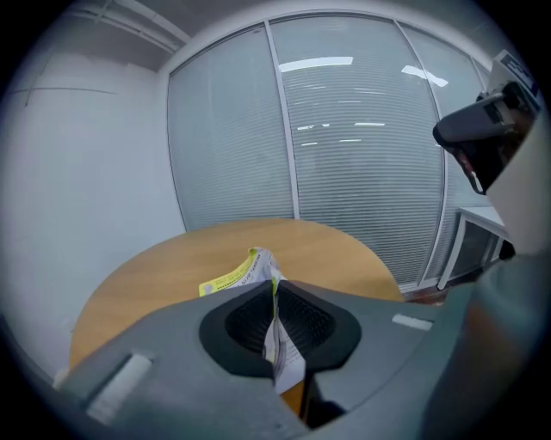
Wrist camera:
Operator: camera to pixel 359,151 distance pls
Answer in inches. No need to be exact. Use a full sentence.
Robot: The camera sees pixel 359,151 at a depth of 25 in.
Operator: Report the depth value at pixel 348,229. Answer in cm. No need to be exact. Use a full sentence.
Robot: The distance from the camera to pixel 348,229 is 78 cm.
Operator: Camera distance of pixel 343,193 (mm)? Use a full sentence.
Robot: Pixel 343,193 lies at roughly 731 mm from the camera.
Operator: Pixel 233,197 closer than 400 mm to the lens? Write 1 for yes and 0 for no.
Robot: 0
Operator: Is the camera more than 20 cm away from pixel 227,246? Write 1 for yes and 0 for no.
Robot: 1
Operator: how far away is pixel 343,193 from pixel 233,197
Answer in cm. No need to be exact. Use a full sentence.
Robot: The direct distance between pixel 233,197 and pixel 343,193 works out to 75 cm.
